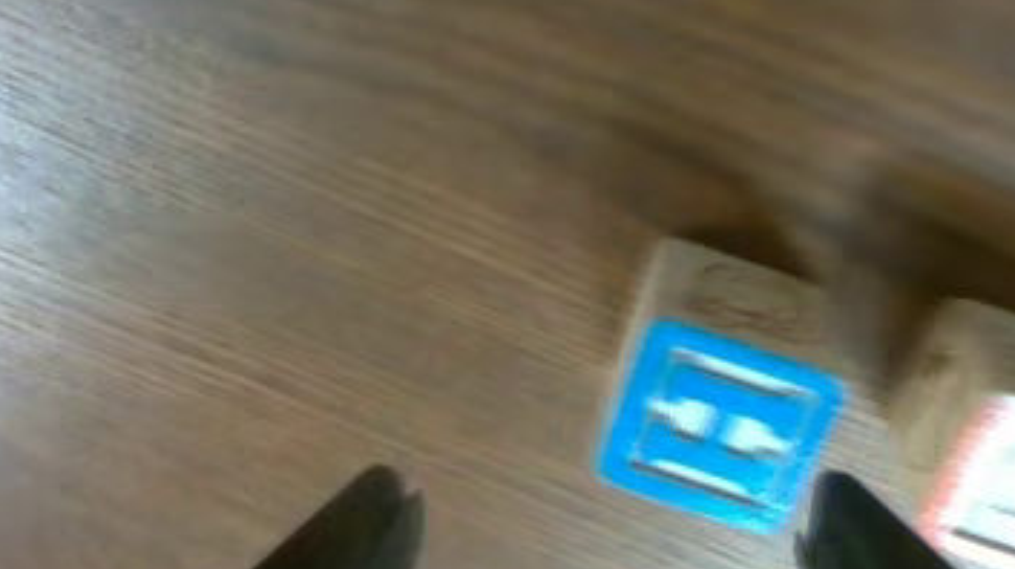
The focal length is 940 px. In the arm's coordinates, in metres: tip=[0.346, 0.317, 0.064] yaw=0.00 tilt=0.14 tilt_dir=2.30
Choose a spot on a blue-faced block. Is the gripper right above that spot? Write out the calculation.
Blue-faced block: pixel (723, 418)
Going straight down, the gripper lands at: (633, 324)
Offset right in the image ≈ 0.014 m
Offset up in the image ≈ -0.012 m
Image right, in the arm's axes = (cos(yaw), sin(yaw)) = (cos(0.00), sin(0.00)) = (1.000, 0.000)
Image up, in the arm's axes = (-sin(yaw), cos(yaw)) = (0.000, 1.000)
Move = offset right · image right + offset up · image up = 0.014 · (1.000, 0.000) + (-0.012) · (0.000, 1.000) = (0.014, -0.012) m
Goal = tip + move = (0.346, 0.317) + (0.014, -0.012) = (0.360, 0.305) m
Length of the move = √(0.014² + (-0.012)²) = 0.018 m
Lined up (within 0.02 m)? 0.018 < 0.02, so yes
